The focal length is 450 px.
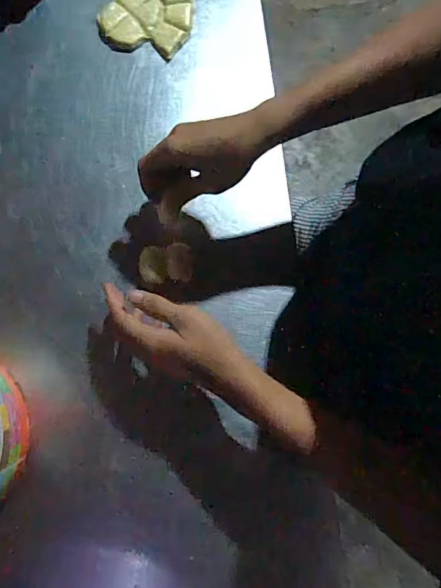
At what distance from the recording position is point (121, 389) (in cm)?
51.6

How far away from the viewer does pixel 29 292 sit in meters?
0.550

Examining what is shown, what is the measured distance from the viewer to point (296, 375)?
50.8 centimetres

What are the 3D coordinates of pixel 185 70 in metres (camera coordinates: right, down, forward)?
(-0.049, -0.300, 0.576)

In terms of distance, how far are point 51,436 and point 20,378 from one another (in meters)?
0.086

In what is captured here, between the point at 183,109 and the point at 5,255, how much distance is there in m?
0.303

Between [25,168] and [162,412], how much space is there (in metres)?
0.360

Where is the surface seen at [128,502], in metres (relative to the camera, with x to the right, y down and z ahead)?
(-0.104, 0.224, 0.496)

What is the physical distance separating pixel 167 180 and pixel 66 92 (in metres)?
0.242

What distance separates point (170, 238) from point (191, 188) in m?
0.088

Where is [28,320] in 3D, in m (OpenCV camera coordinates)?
(-0.250, 0.032, 0.552)

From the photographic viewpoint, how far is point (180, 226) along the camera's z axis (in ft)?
1.750

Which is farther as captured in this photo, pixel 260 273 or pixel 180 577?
pixel 260 273

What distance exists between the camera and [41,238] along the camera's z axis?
0.538 metres

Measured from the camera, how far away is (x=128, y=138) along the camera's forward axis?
1.821 ft

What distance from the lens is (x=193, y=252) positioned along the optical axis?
20.90 inches

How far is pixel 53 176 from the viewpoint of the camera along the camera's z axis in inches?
21.69

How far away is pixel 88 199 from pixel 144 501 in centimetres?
35.8

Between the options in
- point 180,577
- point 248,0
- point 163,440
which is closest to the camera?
point 180,577

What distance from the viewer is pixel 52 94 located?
0.563 meters

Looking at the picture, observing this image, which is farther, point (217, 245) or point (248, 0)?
point (248, 0)

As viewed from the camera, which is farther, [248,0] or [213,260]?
[248,0]

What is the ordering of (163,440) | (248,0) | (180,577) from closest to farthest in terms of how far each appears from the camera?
(180,577) < (163,440) < (248,0)
